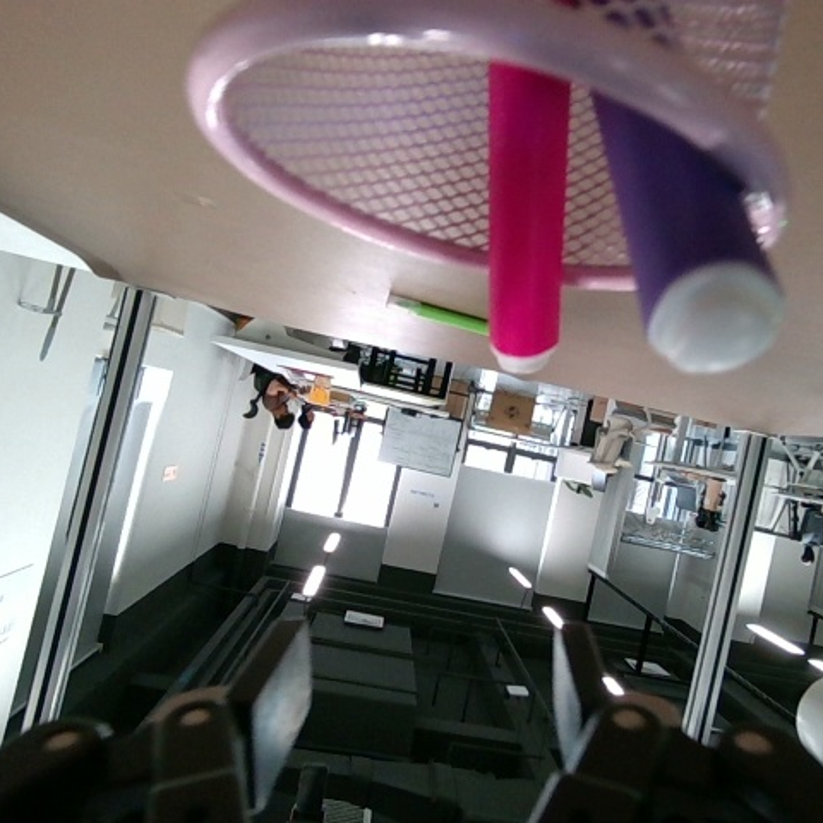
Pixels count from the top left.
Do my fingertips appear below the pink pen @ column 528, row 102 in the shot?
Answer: Yes
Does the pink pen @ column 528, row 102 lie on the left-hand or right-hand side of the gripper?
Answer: Right
